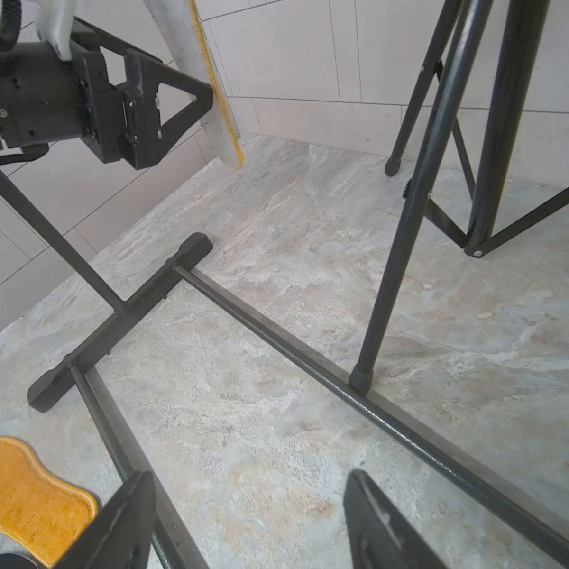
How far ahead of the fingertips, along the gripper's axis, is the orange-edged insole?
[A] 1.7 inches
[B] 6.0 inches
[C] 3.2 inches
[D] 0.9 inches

B

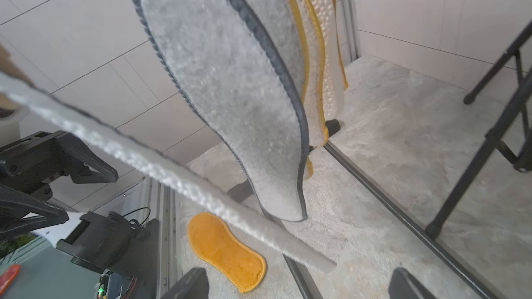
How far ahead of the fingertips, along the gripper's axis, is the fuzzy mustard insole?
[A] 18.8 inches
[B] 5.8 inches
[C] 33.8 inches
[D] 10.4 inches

D

